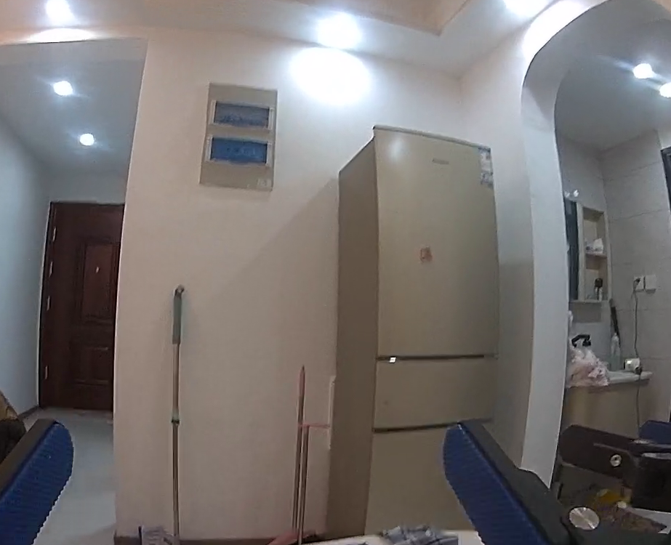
What's the camera depth reading for the surface at <244, 178>? Give it in m.
1.9
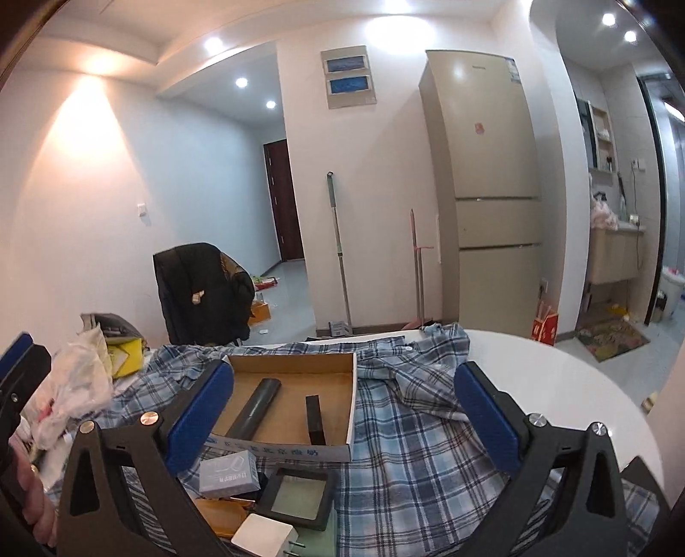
What's the camera depth reading for the surface at <439, 440>? Give it in m.
0.3
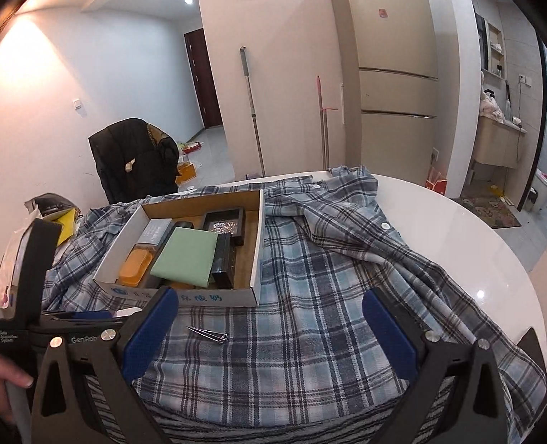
What's the camera depth reading for the surface at <436, 166>? Give it in m.
1.4
